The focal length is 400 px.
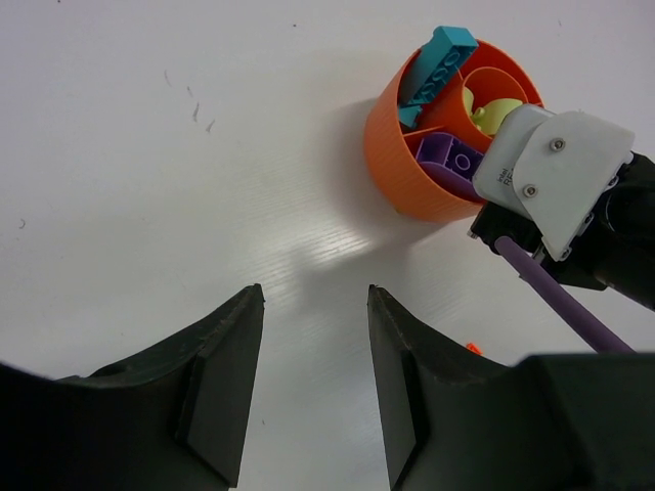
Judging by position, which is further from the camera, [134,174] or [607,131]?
[134,174]

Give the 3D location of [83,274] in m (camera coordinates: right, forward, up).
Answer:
(-0.193, 0.310, -0.022)

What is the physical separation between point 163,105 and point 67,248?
14.3 cm

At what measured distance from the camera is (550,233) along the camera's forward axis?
6.35 inches

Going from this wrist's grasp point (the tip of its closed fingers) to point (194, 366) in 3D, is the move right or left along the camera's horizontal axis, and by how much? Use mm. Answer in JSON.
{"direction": "left", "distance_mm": 20}

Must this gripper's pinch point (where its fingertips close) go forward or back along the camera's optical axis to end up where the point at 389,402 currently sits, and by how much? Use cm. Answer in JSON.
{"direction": "back", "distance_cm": 5.1}

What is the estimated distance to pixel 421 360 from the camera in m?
0.077

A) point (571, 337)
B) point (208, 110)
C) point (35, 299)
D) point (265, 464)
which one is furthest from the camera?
point (571, 337)

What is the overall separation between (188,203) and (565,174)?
0.931ft

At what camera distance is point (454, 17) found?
1.512ft

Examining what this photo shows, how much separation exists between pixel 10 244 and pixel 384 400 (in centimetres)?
32.2

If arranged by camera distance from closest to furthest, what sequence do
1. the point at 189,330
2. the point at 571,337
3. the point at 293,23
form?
the point at 189,330, the point at 293,23, the point at 571,337

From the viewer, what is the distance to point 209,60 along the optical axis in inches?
14.50

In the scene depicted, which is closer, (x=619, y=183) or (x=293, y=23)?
(x=619, y=183)

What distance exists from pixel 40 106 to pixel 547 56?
0.547m

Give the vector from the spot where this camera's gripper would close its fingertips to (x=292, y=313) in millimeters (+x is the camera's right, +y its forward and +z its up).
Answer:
(-27, 203, -41)

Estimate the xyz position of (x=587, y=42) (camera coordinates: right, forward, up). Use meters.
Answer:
(0.336, 0.520, 0.267)

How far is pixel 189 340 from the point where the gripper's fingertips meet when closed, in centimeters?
6.2

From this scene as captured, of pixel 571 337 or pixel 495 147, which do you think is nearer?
pixel 495 147

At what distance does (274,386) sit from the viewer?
1.107ft

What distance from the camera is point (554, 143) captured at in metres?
0.153

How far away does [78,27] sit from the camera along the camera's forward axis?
1.115ft

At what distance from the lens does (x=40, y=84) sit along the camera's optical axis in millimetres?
324

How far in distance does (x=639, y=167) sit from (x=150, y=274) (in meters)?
0.329

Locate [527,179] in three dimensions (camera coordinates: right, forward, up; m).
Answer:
(0.079, 0.160, 0.027)

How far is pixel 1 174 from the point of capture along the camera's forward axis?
30.6 centimetres

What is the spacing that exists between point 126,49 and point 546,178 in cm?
35.7
